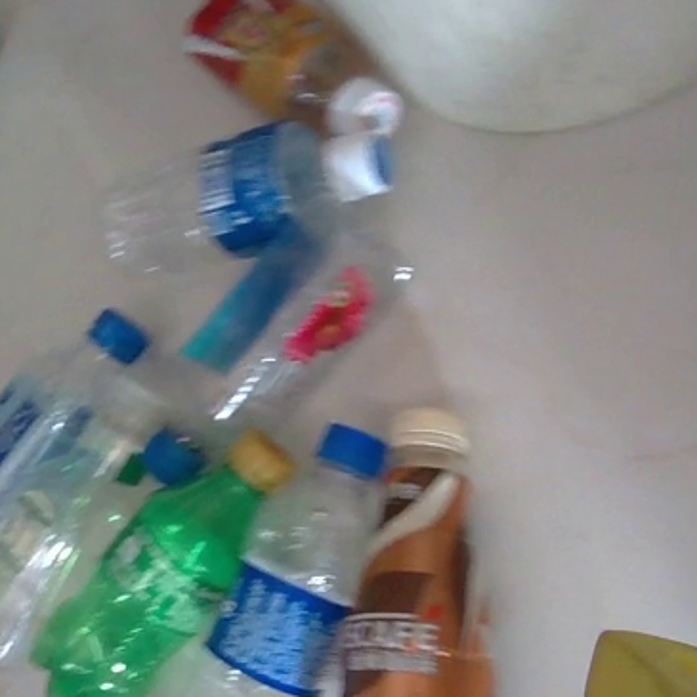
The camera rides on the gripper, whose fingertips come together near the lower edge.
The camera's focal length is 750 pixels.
Input: Determine whether the green bottle seen at (167, 570) is within 0.4 m of the end-effector fingertips. (yes/no)
Output: yes
Input: Is the yellow cap seen at (260, 464) left or right of the gripper, and by how much in metres?
Output: left: 0.013 m
Input: Left/right offset of the blue label seen at (274, 633) with respect to the end effector in metres?
Output: left: 0.006 m
